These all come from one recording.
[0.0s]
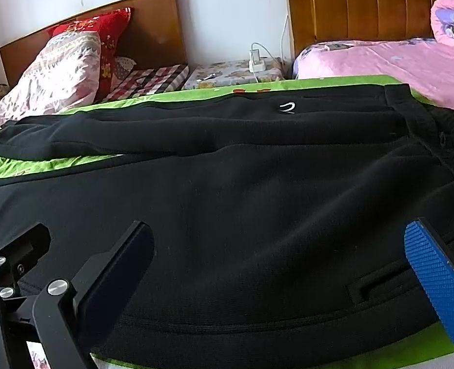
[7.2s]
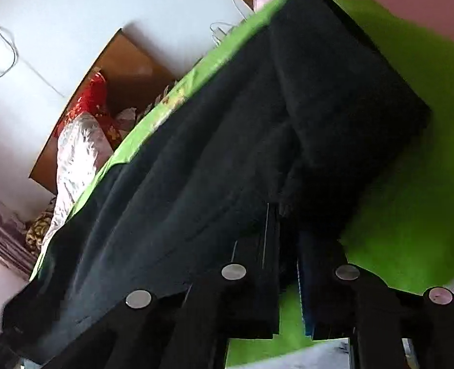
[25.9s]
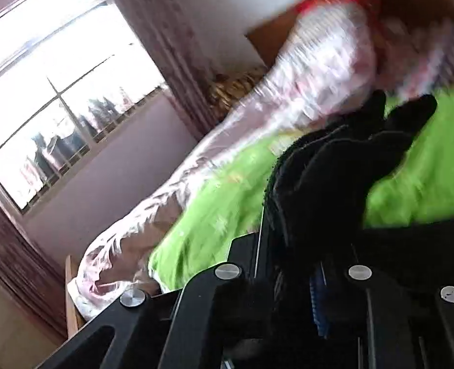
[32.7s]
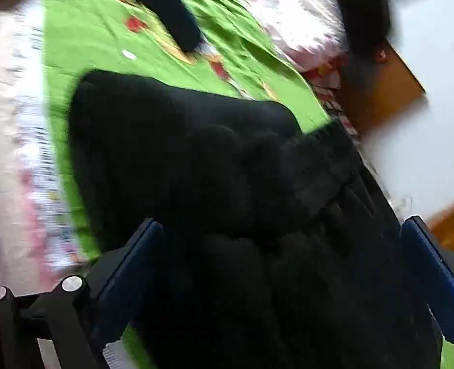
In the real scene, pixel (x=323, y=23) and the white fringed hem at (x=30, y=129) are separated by 1.399 m, point to point.
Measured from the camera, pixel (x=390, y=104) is 1.430 m away.
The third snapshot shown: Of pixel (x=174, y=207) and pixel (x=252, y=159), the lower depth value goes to pixel (x=252, y=159).
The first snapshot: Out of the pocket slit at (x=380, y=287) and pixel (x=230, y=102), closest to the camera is the pocket slit at (x=380, y=287).
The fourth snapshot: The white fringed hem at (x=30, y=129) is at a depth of 0.120 m.
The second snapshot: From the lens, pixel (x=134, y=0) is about 1.432 m away.
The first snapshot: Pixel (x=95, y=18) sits 1.468 m from the camera.
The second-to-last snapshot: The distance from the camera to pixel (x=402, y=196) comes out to 0.358 m.
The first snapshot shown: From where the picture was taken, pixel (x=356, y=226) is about 0.235 m away.
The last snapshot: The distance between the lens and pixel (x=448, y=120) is 1.281 m.
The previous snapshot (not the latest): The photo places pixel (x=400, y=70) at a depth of 1.038 m.
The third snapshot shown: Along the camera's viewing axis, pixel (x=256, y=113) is 1.518 m out.
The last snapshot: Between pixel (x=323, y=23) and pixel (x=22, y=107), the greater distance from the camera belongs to pixel (x=323, y=23).
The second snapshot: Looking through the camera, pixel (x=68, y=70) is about 1.675 m away.
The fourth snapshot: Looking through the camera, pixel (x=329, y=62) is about 1.264 m away.
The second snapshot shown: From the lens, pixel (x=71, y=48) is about 1.585 m away.
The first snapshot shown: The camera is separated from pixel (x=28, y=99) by 1.305 m.
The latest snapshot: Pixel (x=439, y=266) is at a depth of 0.071 m.
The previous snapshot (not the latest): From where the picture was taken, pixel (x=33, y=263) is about 1.739 m away.
